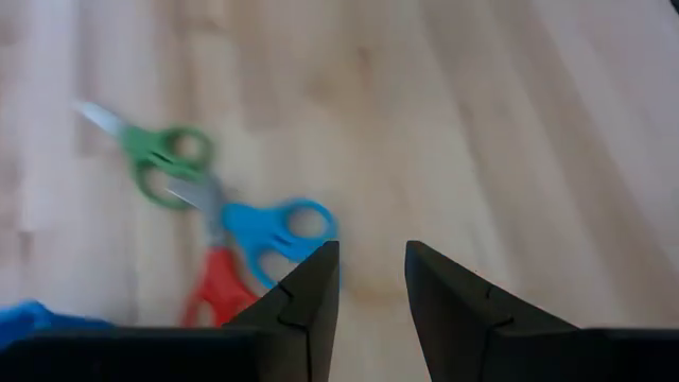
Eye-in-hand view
When packing items in order from the camera's right side to its left side, would the gripper be packed after the green-handled scissors at pixel (150, 146)? Format: JSON
Answer:
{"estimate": "no"}
To get rid of the red handle at pixel (223, 291) with a single half-width crop, which side should I cut away, left or right? Format: JSON
Answer:
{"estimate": "left"}
If y grows downward from the top of the photo, does the red handle at pixel (223, 291) have a smaller y than the green-handled scissors at pixel (150, 146)? Format: JSON
Answer:
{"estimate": "no"}
In the camera's view, would moving the gripper a little to the left bring it sideways nearer to the red handle at pixel (223, 291)? Format: JSON
Answer:
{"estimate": "yes"}
If the gripper ignored the item closer to the image's bottom edge, which of the green-handled scissors at pixel (150, 146) or the red handle at pixel (223, 291) would it pick? Format: JSON
Answer:
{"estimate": "the green-handled scissors"}
